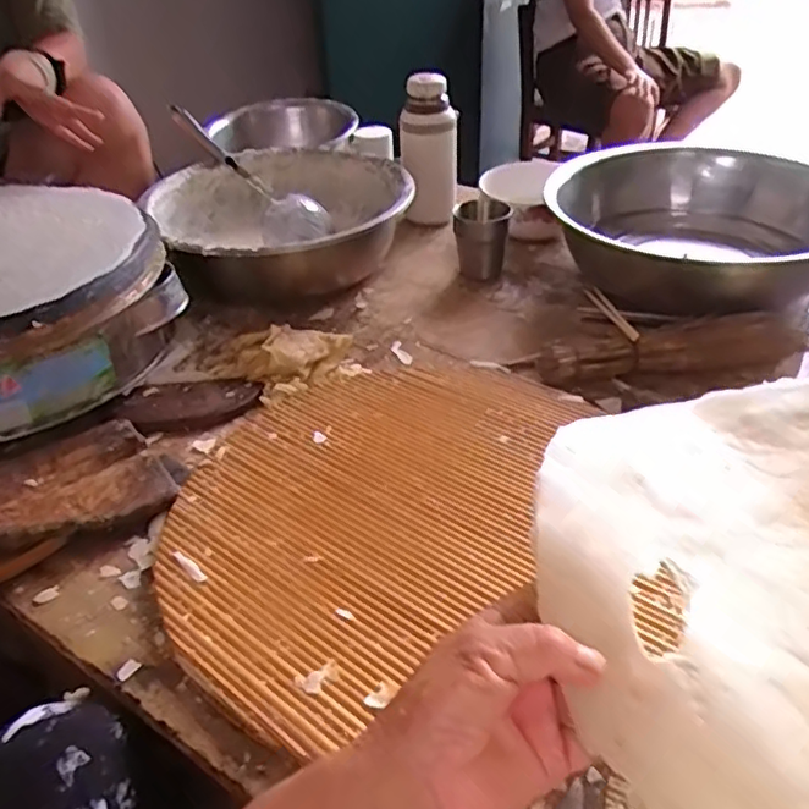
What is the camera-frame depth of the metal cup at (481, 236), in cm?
95.9
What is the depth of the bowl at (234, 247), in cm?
101.0
